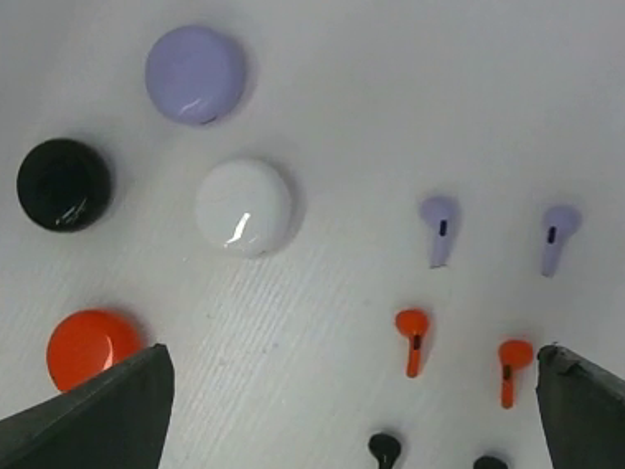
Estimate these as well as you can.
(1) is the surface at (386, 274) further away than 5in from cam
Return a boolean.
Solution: true
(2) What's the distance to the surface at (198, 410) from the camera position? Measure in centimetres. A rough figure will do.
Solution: 33cm
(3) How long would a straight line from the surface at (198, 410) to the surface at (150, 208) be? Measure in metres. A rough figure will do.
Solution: 0.11m
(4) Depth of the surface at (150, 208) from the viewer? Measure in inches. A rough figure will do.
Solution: 14in
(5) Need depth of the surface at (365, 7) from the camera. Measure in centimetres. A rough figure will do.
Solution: 33cm
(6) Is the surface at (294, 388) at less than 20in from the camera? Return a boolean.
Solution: true
